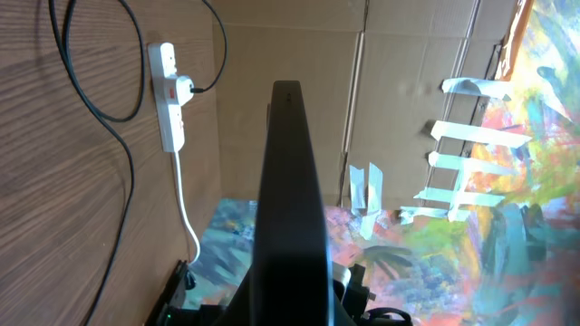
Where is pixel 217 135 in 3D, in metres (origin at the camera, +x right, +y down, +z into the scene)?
(-0.246, -0.094, 0.981)

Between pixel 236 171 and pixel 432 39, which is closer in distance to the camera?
pixel 432 39

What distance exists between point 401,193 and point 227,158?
25.46 inches

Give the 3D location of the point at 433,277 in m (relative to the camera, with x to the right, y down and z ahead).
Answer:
(0.613, 0.489, 1.256)

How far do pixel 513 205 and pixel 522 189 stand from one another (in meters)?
0.067

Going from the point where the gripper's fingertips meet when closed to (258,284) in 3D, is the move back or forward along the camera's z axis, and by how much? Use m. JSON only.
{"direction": "back", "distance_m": 0.040}

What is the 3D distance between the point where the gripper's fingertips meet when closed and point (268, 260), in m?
0.042

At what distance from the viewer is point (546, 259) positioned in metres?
1.185

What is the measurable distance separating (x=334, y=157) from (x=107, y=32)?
0.764 m

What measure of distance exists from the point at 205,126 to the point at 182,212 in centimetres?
27.2

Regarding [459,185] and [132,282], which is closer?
[132,282]

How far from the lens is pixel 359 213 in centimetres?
112.9

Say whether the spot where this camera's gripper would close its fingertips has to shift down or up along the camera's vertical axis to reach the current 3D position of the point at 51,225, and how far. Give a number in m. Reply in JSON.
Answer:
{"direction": "down", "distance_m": 0.036}

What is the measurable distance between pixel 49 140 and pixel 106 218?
0.150 m

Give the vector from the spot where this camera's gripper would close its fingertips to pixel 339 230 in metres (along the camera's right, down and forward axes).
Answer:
(0.193, 0.230, 1.070)

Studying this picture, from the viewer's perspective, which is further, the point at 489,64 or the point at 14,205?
the point at 489,64

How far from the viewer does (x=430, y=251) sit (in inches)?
47.05

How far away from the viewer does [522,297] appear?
4.155ft

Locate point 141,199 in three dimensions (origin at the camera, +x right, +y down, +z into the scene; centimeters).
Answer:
(-26.4, 6.4, 52.0)

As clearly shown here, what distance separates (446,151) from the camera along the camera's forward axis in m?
1.004

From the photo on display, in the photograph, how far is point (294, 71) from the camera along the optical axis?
3.015 ft

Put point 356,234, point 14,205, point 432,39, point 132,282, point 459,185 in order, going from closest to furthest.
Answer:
point 14,205, point 132,282, point 432,39, point 459,185, point 356,234

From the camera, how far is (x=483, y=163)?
1.023 m

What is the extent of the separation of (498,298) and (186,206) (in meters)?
1.381

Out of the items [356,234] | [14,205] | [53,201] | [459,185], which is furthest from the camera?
[356,234]

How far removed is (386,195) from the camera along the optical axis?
42.59 inches

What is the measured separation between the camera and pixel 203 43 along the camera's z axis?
0.794 m
